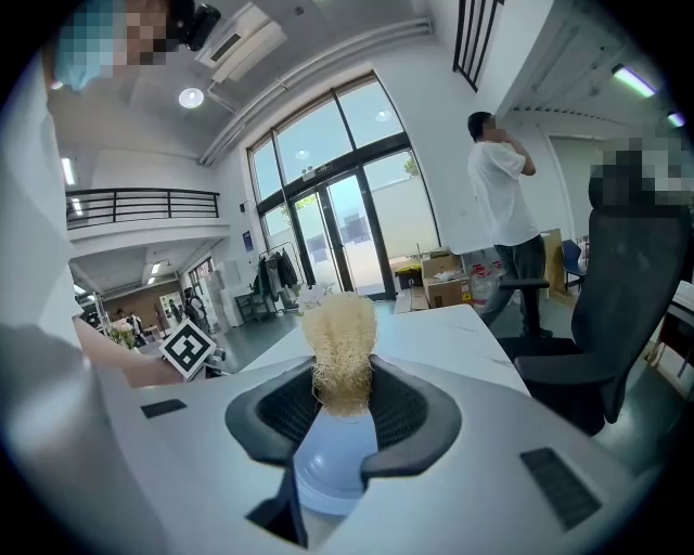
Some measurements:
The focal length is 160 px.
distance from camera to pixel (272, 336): 2.5 meters
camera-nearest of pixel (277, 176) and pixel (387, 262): pixel (387, 262)
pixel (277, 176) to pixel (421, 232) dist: 3.2 meters
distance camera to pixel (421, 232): 2.4 meters
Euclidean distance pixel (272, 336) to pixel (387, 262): 2.3 meters
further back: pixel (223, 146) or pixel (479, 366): pixel (223, 146)
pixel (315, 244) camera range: 3.2 meters
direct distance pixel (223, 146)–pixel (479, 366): 5.5 meters
